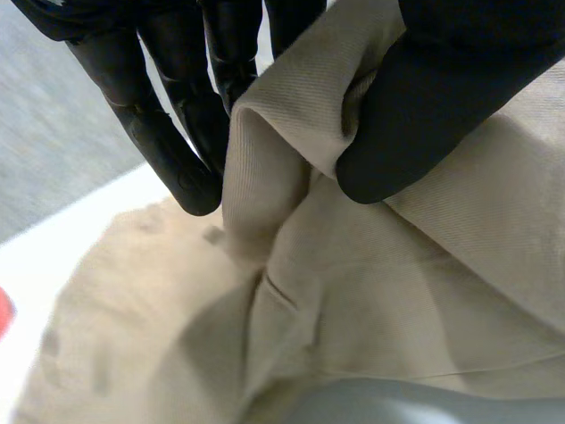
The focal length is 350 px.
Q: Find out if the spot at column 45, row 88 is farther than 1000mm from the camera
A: No.
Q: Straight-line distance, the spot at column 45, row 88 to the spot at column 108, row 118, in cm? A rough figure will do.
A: 10cm.
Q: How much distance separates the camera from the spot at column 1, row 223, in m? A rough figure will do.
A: 0.56m.
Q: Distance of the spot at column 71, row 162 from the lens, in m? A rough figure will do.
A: 0.59m.
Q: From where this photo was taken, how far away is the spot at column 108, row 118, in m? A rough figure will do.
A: 0.60m.
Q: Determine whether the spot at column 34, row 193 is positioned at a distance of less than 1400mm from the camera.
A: Yes.
